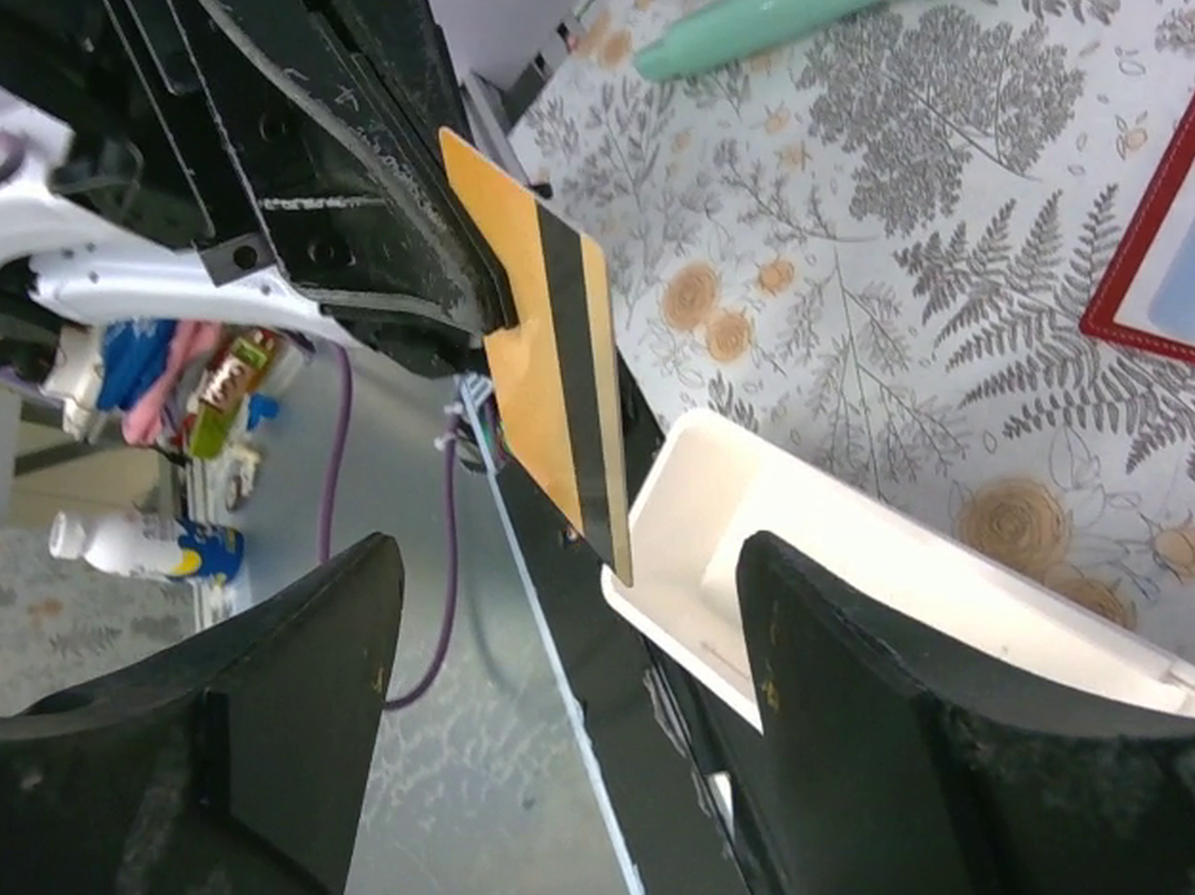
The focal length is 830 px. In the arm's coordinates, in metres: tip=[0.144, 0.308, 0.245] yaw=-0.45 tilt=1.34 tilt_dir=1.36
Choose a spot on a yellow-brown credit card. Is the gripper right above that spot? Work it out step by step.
Yellow-brown credit card: at (550, 355)
Going straight down, the gripper lands at: (1030, 653)
Offset right in the image: about 0.004 m
Offset up in the image: about 0.034 m
Image right, in the arm's axes = (cos(yaw), sin(yaw)) = (cos(-0.45), sin(-0.45)) = (0.900, -0.435)
Image up, in the arm's axes = (-sin(yaw), cos(yaw)) = (0.435, 0.900)
Move = offset right * image right + offset up * image up = 0.004 * (0.900, -0.435) + 0.034 * (0.435, 0.900) = (0.018, 0.029) m
New position = tip + move = (0.144, 0.308) + (0.018, 0.029) = (0.162, 0.337) m
Length of the move = sqrt(0.018^2 + 0.029^2) = 0.034 m
Lined up (within 0.02 m)? 0.034 >= 0.02, so no
